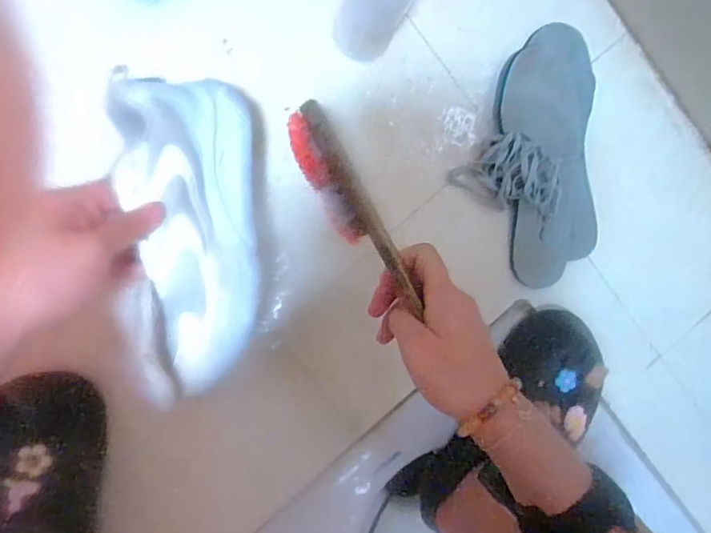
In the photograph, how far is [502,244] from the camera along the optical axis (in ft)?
1.52

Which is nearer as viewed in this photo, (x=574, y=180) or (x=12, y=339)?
(x=12, y=339)

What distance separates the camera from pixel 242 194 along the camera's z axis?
1.226 ft

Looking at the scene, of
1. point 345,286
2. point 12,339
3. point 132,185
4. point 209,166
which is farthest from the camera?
point 345,286

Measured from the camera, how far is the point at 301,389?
1.545 feet

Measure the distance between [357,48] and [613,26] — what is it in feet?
0.87

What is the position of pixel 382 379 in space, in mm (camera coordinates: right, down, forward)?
(26, 108, 457)

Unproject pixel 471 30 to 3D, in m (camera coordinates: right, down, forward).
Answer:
(0.113, -0.232, 0.469)

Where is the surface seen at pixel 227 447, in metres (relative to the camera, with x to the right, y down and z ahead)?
(-0.125, 0.178, 0.469)

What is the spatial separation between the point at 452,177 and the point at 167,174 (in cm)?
26.9

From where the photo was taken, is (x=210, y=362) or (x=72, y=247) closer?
(x=72, y=247)

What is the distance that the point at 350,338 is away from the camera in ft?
1.50

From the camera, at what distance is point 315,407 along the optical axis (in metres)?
0.47

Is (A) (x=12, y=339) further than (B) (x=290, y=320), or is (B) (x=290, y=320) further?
(B) (x=290, y=320)

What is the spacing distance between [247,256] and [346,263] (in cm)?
11.2

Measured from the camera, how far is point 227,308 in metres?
0.35

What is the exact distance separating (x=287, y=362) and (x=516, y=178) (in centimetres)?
27.9

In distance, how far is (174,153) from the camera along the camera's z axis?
33.1cm

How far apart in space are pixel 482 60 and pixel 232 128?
26.0 cm

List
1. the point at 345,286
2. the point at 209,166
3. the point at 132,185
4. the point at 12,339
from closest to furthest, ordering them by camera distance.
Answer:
1. the point at 12,339
2. the point at 132,185
3. the point at 209,166
4. the point at 345,286

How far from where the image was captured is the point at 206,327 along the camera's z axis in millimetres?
340

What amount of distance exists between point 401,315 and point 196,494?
0.29m

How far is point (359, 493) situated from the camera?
0.48m
